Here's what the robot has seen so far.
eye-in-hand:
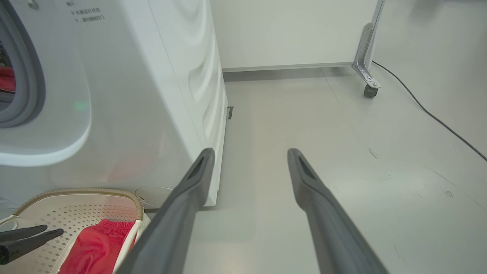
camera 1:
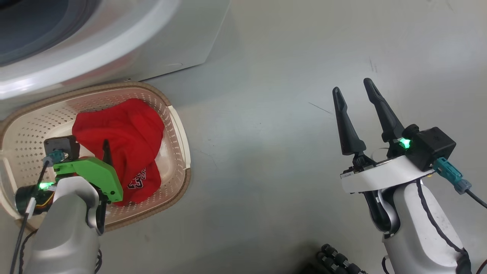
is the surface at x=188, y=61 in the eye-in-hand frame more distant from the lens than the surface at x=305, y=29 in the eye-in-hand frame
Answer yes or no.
no
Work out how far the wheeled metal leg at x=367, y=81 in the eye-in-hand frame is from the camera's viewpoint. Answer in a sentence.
The camera is separated from the wheeled metal leg at x=367, y=81 in the eye-in-hand frame by 0.738 m.
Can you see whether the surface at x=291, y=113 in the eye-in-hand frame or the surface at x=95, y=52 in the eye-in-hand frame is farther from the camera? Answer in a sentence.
Of the surface at x=291, y=113 in the eye-in-hand frame and the surface at x=95, y=52 in the eye-in-hand frame, the one farther from the camera is the surface at x=291, y=113 in the eye-in-hand frame.
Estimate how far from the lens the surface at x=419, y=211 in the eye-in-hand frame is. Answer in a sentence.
In camera coordinates, the surface at x=419, y=211 in the eye-in-hand frame has a depth of 0.429 m.
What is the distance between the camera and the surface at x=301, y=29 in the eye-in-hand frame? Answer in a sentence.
The scene depth at the surface at x=301, y=29 in the eye-in-hand frame is 0.731 m.
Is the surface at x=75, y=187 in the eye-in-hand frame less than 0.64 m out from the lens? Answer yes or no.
yes
